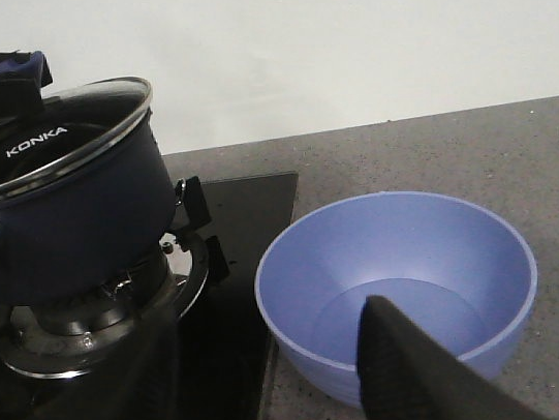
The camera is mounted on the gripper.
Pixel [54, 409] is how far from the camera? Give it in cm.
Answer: 7.4 cm
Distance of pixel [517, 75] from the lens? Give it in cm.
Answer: 58.4 cm
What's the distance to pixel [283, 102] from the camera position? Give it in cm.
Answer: 61.3 cm
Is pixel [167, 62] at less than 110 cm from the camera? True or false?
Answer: True
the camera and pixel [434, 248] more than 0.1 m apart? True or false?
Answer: True
